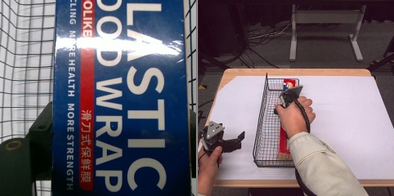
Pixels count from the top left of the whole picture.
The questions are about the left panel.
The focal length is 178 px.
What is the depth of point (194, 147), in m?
0.067
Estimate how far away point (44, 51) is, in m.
0.173
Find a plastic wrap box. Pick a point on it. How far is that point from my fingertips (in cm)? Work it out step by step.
Where the fingertips would meet: at (112, 111), depth ≈ 11.2 cm
Plastic wrap box: at (120, 101), depth ≈ 5.7 cm
Ahead = object depth - fingertip depth = 5.7 - 11.2 = -5.5 cm
Right of the fingertips ≈ -0.2 cm
Down from the fingertips ≈ -0.7 cm
Straight-line distance = sqrt(ahead^2 + right^2 + down^2) = sqrt((-5.5)^2 + (-0.2)^2 + (-0.7)^2) = 5.5 cm
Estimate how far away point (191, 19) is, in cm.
15.0
